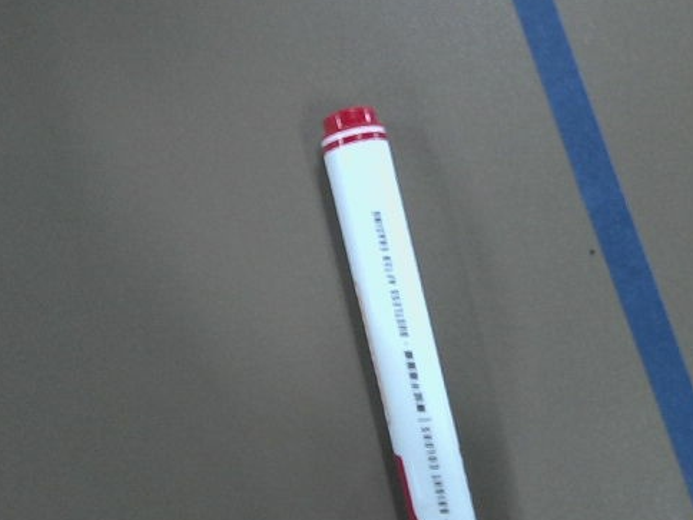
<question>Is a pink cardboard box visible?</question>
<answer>no</answer>
<question>Where in the image can you see the smooth round red pen?</question>
<answer>(x=403, y=383)</answer>
